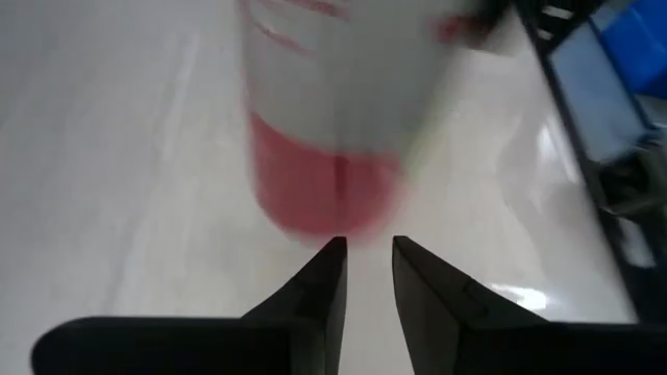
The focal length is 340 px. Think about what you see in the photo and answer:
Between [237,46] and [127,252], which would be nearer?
[127,252]

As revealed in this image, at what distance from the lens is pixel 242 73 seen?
0.27 meters

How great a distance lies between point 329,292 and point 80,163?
0.684 feet

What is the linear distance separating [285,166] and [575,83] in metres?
2.33

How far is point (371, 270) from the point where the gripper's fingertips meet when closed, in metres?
0.11

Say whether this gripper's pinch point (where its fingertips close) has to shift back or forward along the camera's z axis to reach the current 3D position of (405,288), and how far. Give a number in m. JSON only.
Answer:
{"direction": "back", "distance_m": 0.022}

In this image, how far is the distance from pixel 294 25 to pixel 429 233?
217 millimetres

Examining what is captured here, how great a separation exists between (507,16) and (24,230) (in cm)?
49.4

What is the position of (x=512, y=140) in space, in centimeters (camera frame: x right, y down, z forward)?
(15.9, -4.6, 30.4)

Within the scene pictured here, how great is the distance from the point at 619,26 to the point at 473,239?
2913 millimetres

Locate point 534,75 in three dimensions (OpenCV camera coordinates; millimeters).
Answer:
(212, -124, 359)

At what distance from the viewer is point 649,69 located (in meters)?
1.98

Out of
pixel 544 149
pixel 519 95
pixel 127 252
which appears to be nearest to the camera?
pixel 127 252

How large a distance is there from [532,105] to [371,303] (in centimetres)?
26.5

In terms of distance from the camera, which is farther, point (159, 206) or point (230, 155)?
point (230, 155)

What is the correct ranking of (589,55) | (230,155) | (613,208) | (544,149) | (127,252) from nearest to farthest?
1. (127,252)
2. (230,155)
3. (613,208)
4. (544,149)
5. (589,55)

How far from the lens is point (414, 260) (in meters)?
0.09

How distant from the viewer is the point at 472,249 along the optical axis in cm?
24.1

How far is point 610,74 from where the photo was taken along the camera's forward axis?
6.909ft

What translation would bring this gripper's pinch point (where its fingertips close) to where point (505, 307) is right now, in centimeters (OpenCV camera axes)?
(2.1, 0.2, -4.8)

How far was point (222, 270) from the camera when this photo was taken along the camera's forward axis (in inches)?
7.66

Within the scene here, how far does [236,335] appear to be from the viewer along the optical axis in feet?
0.12

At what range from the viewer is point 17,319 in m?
0.16

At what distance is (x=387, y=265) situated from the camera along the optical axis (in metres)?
0.22

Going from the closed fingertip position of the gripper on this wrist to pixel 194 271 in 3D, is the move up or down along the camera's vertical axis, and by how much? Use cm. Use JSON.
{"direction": "down", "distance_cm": 2.7}

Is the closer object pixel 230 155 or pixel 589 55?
pixel 230 155

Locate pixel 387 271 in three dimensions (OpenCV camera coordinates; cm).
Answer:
(3.3, 5.2, 21.8)
